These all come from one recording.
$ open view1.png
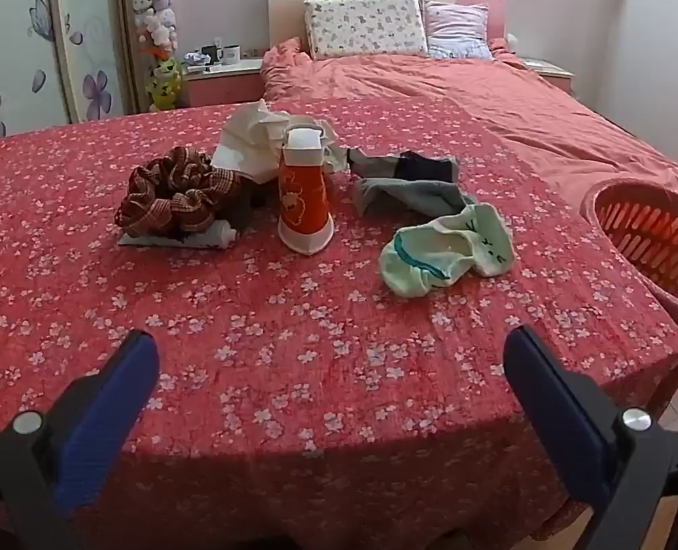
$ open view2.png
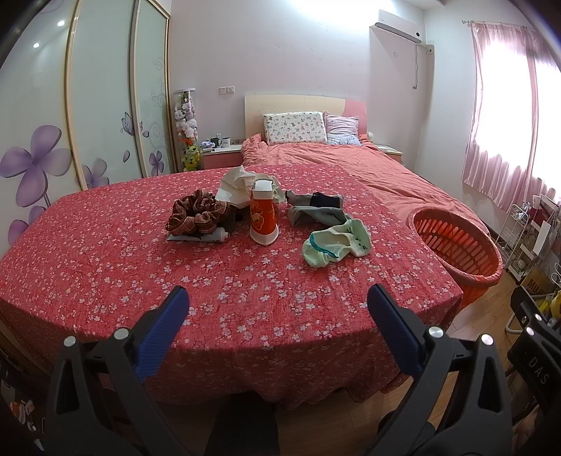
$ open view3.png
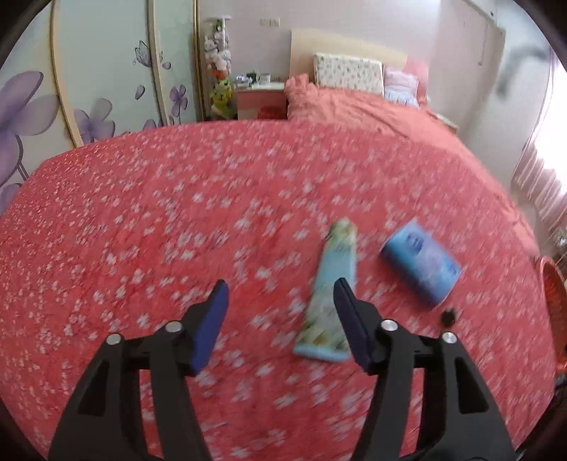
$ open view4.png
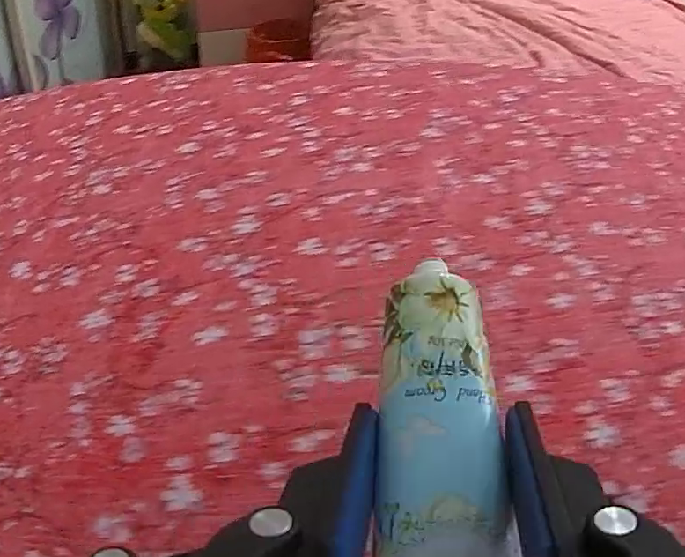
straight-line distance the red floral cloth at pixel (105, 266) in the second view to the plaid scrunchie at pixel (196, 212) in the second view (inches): 7.5
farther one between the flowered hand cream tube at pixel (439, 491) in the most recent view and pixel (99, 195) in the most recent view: pixel (99, 195) in the most recent view
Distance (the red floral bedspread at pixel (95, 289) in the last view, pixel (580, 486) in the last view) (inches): 8.3
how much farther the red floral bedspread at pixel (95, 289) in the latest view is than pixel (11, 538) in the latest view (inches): 3.2
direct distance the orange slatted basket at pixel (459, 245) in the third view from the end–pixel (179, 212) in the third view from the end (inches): 27.1
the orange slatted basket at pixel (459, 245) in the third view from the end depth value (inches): 17.5
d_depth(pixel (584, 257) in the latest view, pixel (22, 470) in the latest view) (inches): 3.2
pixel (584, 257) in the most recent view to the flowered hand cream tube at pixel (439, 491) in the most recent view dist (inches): 7.2
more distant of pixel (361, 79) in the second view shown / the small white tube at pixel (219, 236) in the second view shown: pixel (361, 79) in the second view shown
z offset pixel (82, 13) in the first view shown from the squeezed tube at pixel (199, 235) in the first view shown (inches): 40.3
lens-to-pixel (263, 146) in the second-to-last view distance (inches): 11.3
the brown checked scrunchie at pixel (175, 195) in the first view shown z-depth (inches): 13.3
